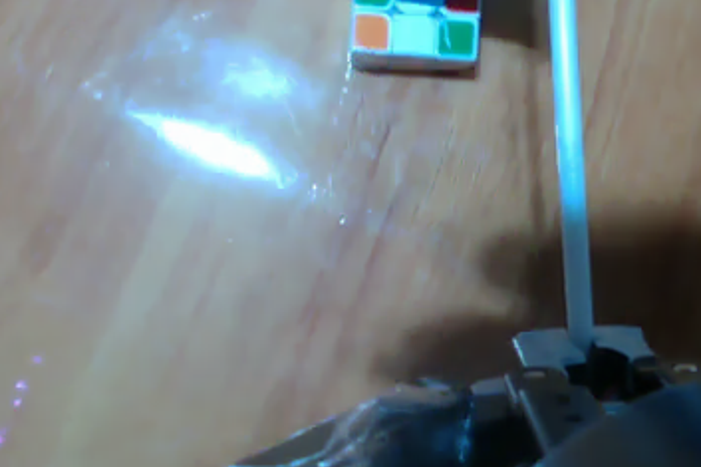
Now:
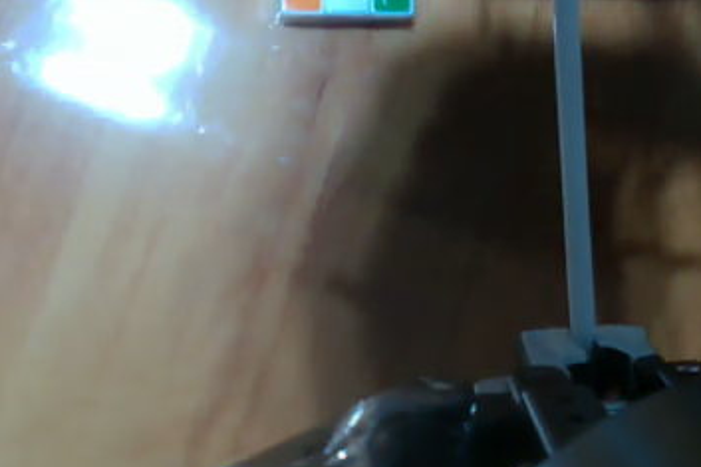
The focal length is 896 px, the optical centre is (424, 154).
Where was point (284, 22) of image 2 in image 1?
[356, 66]
